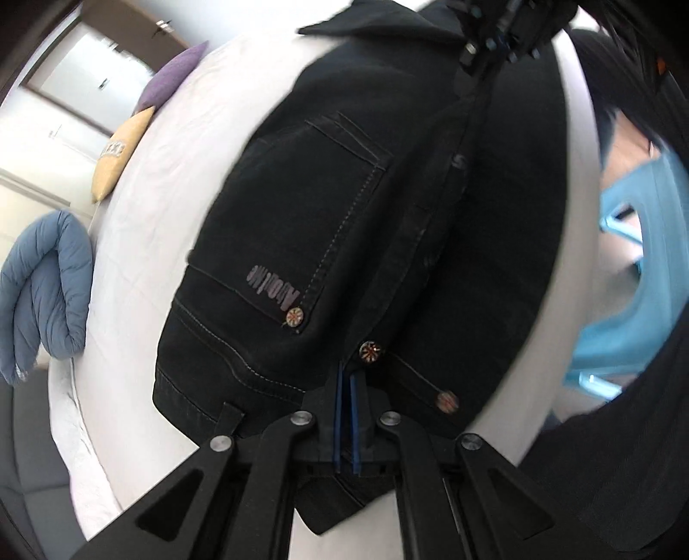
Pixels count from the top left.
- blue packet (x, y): Not in frame.
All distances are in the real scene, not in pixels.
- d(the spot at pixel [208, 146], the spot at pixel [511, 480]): 46.9 centimetres.
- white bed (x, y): [181, 142]
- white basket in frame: No.
